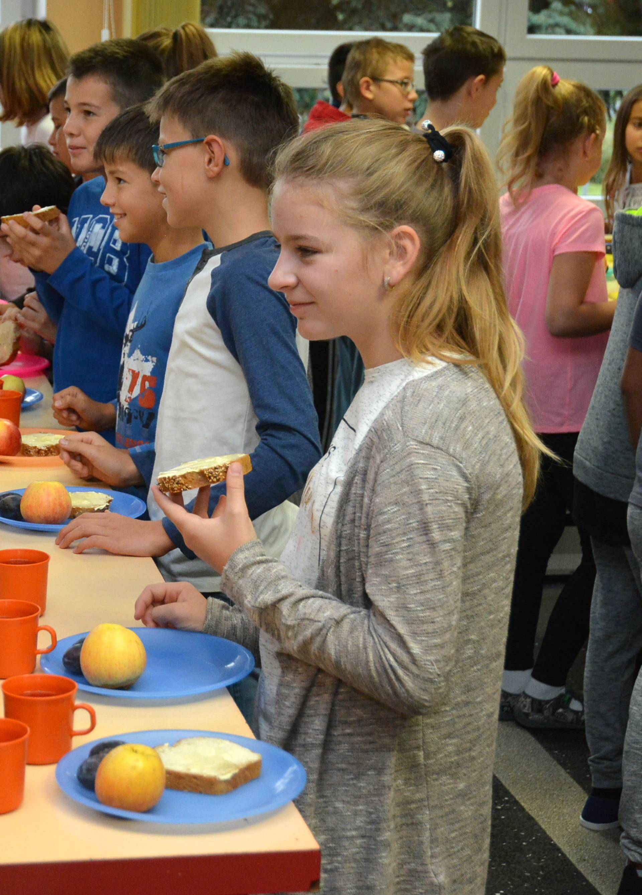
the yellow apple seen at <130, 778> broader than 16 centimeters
No.
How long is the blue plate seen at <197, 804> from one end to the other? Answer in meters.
0.224 meters.
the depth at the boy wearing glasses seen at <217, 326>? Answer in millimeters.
2149 millimeters.
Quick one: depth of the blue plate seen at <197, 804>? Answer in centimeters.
142.8 centimeters.
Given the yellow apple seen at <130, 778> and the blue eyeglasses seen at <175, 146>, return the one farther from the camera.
The blue eyeglasses.
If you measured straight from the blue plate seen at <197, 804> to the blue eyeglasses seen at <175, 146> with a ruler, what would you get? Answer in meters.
1.099 meters.
